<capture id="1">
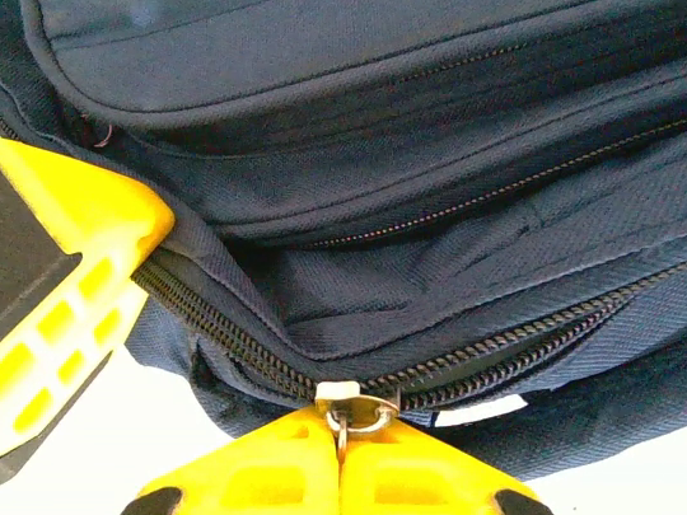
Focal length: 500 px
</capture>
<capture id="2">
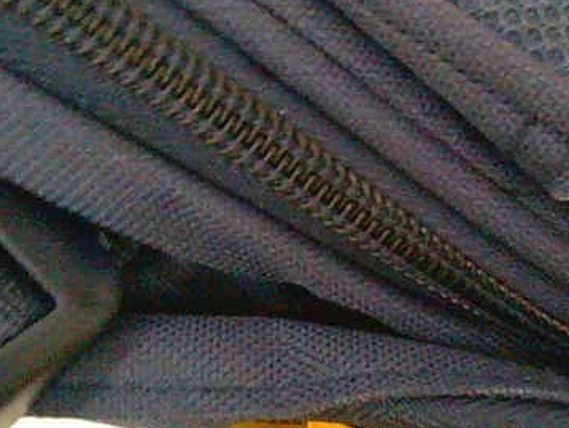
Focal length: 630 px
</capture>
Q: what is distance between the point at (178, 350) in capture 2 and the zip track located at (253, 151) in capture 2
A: Around 1 inch, point to point.
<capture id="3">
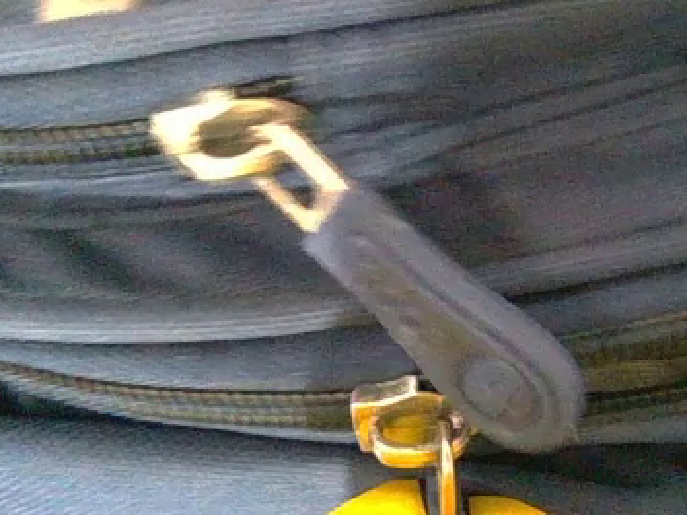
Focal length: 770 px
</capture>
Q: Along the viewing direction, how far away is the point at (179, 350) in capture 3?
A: It's roughly 4 inches from the lens.
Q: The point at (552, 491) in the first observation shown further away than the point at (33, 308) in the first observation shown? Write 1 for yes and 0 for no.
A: 1
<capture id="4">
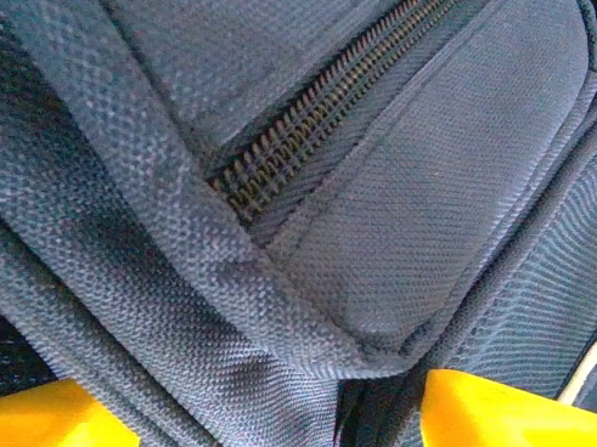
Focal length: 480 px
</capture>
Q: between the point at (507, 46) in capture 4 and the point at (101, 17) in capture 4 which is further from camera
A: The point at (507, 46) in capture 4 is further away.
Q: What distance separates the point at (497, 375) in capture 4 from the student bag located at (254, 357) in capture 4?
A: They're about 3 inches apart.
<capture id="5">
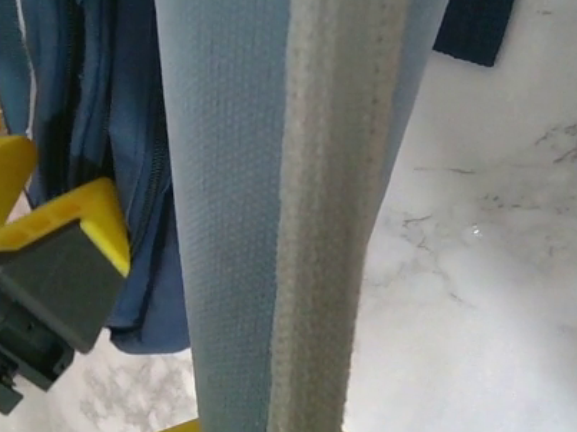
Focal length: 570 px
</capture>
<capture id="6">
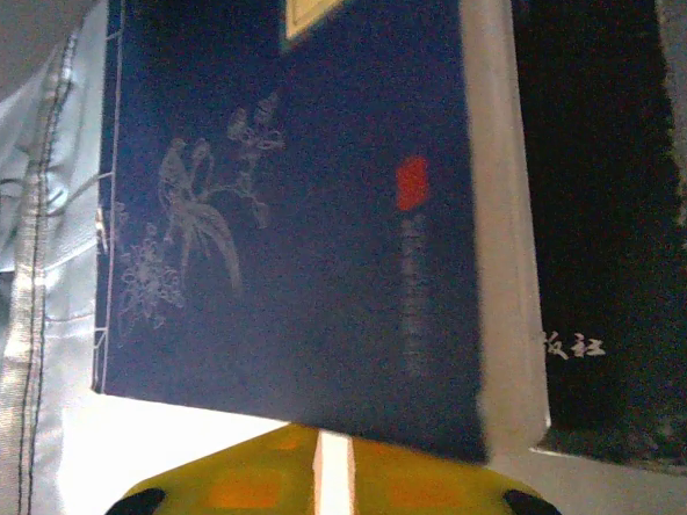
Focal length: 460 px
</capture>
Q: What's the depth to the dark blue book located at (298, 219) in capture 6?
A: 4 inches from the camera.
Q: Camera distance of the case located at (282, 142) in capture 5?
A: Close to 2 inches.
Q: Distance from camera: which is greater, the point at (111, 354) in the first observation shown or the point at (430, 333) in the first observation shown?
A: The point at (111, 354) in the first observation shown, it's more distant.
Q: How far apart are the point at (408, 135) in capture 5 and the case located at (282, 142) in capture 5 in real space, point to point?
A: 7 inches
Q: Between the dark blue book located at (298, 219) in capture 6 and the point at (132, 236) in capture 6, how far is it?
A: Around 3 inches.
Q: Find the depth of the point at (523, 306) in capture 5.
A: Roughly 7 inches.
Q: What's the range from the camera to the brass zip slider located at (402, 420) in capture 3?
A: That's 3 inches.
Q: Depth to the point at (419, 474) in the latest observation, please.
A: Its depth is about 3 inches.
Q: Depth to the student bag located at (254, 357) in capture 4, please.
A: Roughly 3 inches from the viewpoint.
